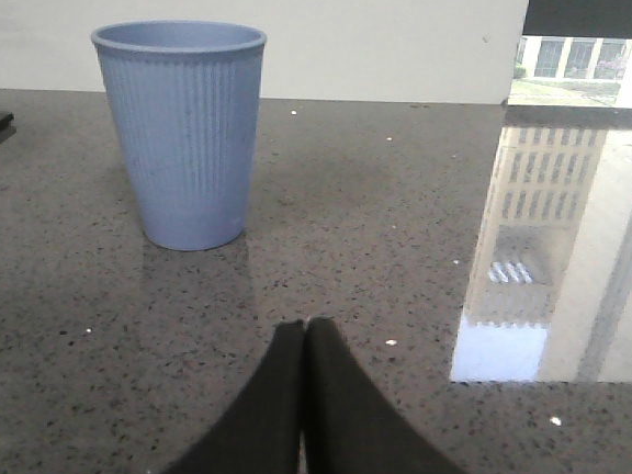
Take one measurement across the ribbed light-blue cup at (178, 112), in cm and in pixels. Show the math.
Actual span ≈ 12.7 cm
Edge pixels: (178, 21), (178, 250)
Span in the image = 250 - 21 = 229 px
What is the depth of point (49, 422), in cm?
18.6
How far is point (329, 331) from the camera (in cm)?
10.7
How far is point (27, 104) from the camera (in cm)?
50.4
